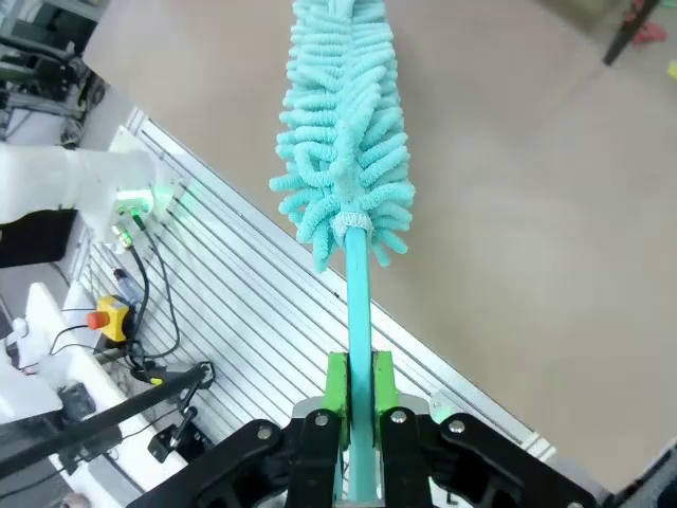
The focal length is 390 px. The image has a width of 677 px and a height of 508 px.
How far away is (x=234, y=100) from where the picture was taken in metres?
0.487

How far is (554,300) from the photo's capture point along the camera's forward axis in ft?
1.138

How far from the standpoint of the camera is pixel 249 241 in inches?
25.47

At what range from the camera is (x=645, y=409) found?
303mm

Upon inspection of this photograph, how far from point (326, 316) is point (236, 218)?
23.0 cm

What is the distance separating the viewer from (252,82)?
0.473m

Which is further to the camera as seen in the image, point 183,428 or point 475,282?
point 183,428

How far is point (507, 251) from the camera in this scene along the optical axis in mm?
365

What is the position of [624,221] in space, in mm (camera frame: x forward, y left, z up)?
(305, -299, 43)

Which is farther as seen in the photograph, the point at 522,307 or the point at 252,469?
the point at 522,307

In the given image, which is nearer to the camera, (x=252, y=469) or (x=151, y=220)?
(x=252, y=469)

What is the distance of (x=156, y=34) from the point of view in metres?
0.549

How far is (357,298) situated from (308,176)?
55 millimetres

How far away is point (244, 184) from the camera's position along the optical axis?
1.609 feet

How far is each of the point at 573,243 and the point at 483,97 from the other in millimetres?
176

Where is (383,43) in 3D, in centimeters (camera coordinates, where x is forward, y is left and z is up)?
(16.7, -2.7, 10.8)

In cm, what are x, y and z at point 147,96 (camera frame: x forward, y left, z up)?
(56.5, 30.5, 28.5)

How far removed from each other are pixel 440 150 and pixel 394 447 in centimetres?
35.1

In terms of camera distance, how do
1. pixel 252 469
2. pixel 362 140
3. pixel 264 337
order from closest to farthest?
pixel 252 469, pixel 362 140, pixel 264 337

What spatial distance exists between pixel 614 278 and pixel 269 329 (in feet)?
1.719

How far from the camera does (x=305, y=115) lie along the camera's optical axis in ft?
0.537

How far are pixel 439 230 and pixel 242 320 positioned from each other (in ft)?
1.341

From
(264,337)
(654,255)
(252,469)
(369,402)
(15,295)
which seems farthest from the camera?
(15,295)
